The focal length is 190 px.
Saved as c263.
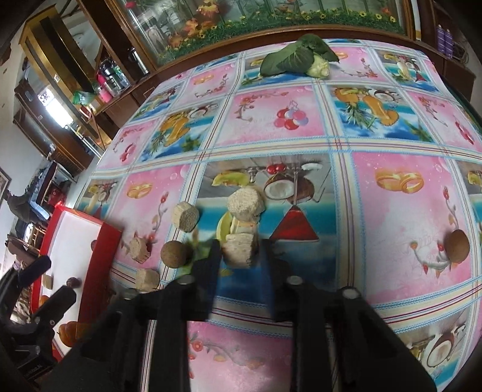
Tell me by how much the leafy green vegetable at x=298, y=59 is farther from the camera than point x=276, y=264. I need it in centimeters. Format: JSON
{"value_cm": 12.7}

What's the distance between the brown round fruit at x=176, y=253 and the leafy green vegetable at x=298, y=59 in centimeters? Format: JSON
{"value_cm": 30.7}

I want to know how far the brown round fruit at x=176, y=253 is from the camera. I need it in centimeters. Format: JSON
{"value_cm": 13.1}

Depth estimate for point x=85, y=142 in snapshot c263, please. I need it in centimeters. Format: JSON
{"value_cm": 157.6}

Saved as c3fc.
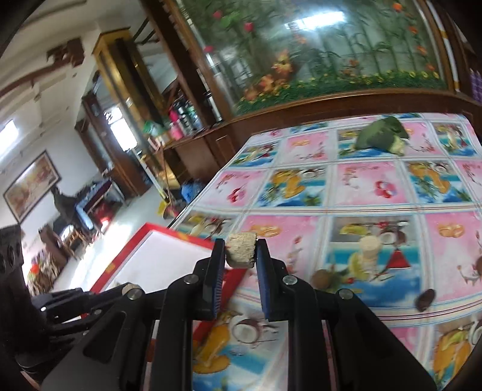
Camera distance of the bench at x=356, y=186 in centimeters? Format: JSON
{"value_cm": 26.0}

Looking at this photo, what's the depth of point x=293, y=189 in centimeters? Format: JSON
{"value_cm": 32.6}

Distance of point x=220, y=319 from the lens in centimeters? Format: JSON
{"value_cm": 18.3}

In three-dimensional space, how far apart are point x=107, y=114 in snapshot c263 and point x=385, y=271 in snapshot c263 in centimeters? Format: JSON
{"value_cm": 226.7}

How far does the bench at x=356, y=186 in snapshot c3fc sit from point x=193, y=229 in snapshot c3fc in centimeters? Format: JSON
{"value_cm": 30.5}

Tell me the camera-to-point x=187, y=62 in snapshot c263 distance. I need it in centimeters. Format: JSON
{"value_cm": 94.0}

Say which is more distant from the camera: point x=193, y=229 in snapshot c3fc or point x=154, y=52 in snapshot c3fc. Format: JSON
{"value": "point x=154, y=52 in snapshot c3fc"}

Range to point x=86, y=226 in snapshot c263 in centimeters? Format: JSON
{"value_cm": 21.3}

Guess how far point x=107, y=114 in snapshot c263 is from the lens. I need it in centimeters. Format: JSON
{"value_cm": 147.6}

